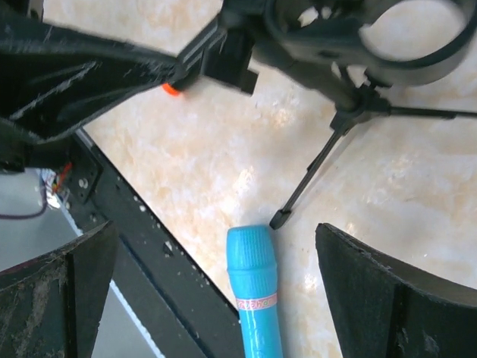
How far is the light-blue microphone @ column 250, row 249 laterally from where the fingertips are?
right: 2.6 cm
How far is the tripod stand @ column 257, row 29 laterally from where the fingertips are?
right: 1.5 cm
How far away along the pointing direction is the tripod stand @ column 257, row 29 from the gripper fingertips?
around 3.3 cm
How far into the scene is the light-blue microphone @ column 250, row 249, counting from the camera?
around 28.1 cm
